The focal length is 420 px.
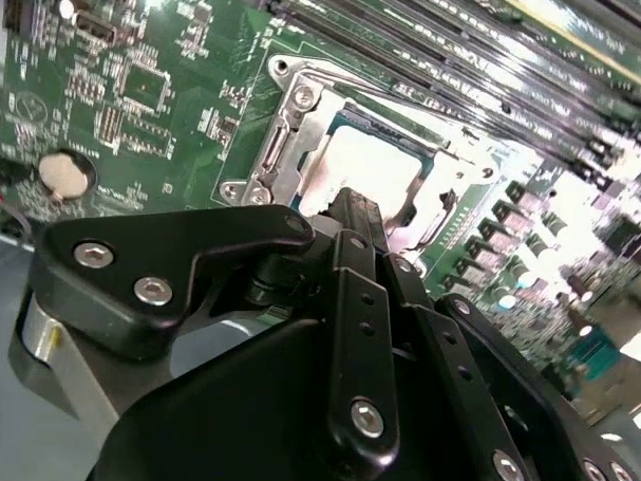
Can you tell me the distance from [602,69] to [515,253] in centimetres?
8.3

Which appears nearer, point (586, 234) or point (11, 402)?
point (11, 402)

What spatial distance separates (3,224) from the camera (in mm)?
190

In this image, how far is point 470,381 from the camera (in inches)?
3.36

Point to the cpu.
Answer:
(372,160)

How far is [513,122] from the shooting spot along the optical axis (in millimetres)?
164

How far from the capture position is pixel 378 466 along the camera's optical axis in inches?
2.39

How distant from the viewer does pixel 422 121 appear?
0.542 feet

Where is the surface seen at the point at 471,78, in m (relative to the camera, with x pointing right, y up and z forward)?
(0.057, 0.061, 0.156)

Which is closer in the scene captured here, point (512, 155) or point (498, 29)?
point (498, 29)

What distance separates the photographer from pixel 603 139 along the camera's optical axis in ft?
0.535

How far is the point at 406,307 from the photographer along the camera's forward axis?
107mm

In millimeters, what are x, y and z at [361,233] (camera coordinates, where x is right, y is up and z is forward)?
(14, 3, 141)

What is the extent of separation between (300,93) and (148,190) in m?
0.081

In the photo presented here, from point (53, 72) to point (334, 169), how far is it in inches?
4.57

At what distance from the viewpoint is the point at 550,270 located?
200 millimetres

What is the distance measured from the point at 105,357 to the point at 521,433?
0.300 feet

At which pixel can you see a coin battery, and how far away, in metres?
[62, 170], 0.175 metres

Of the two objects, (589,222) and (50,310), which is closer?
(50,310)
